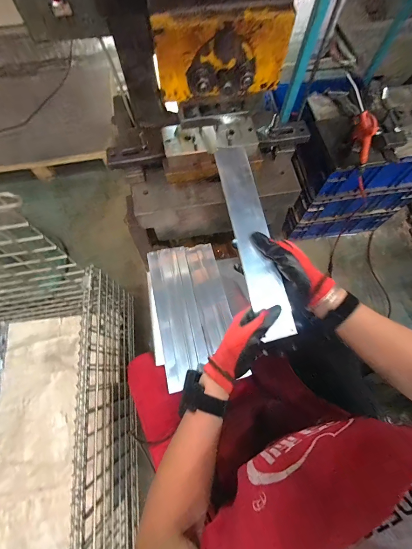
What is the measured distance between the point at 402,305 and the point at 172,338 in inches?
43.77

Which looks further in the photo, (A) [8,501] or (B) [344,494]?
(A) [8,501]

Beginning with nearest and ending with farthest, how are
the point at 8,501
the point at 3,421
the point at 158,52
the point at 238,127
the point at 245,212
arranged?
1. the point at 158,52
2. the point at 245,212
3. the point at 238,127
4. the point at 8,501
5. the point at 3,421

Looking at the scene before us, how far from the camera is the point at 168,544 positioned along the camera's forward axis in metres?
0.276

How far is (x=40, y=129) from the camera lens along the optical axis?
47.98 inches

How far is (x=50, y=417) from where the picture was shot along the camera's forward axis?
897 mm

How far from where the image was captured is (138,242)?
740mm

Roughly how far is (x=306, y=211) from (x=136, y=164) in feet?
2.505

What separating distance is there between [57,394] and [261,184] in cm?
96.9

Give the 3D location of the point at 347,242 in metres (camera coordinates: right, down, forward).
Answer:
(0.685, -0.157, 1.257)

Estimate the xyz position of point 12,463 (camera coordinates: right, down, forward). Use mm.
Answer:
(-620, 606, 833)

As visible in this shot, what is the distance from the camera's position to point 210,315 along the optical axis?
0.609m

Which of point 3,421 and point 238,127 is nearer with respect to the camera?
point 238,127

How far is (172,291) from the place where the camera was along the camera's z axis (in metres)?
0.611

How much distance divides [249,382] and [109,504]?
45.7 centimetres

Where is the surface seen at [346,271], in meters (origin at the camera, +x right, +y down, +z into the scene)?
(0.645, -0.016, 1.191)

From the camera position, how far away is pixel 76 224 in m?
1.279

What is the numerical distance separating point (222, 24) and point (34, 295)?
852 millimetres

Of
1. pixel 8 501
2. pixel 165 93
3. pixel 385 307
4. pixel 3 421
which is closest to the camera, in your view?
pixel 165 93

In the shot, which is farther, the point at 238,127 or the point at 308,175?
the point at 308,175

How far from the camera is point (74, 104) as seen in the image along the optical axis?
3.826 feet

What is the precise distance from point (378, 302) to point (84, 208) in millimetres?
1461

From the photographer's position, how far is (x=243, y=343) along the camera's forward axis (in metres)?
0.364
